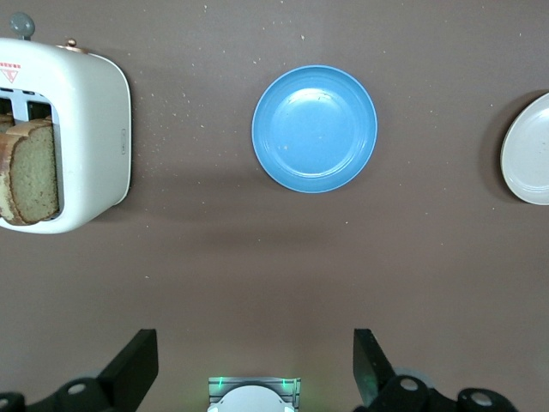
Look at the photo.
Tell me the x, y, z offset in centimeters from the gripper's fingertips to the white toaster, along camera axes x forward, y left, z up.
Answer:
20.4, 21.6, 20.1
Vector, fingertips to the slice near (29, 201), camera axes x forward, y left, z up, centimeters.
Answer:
18.7, 25.4, 7.1
